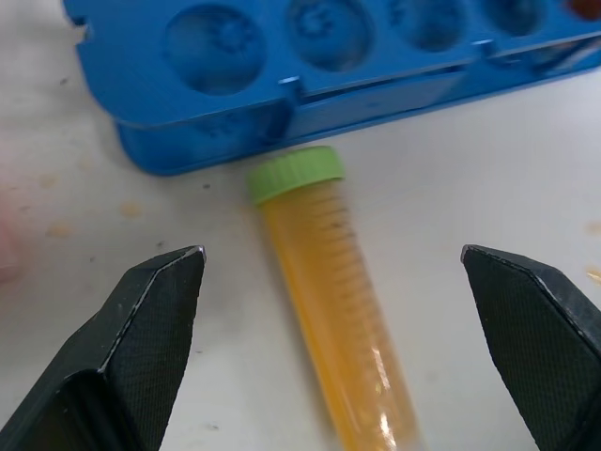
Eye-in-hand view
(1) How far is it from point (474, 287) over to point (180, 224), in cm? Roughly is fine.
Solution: 10
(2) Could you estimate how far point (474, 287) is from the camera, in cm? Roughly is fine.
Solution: 9
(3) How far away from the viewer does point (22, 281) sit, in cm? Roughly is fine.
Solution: 13
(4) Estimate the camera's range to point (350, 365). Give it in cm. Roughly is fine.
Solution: 14
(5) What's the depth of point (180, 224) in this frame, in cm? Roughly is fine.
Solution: 14
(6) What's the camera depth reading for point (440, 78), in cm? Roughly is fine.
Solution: 14
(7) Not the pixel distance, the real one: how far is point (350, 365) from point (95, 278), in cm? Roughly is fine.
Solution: 10
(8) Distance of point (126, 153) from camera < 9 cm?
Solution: nope
